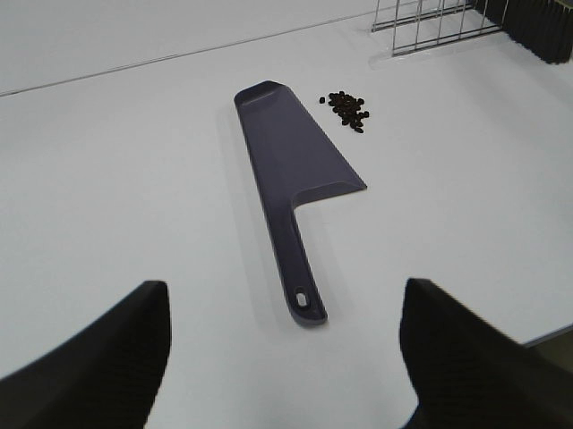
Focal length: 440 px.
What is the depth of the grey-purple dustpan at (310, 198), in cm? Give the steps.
Actual size ≈ 11.7 cm
Opposite edges: (263, 211), (365, 184)
Size in pixels = sqrt((365 - 263)^2 + (211 - 184)^2) = 106 px
Distance from the camera = focal length * actual size / size in pixels = 440 * 11.7 / 106 = 48.6 cm
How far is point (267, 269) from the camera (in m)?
0.428
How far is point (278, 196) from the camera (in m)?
0.483
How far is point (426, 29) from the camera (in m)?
0.688
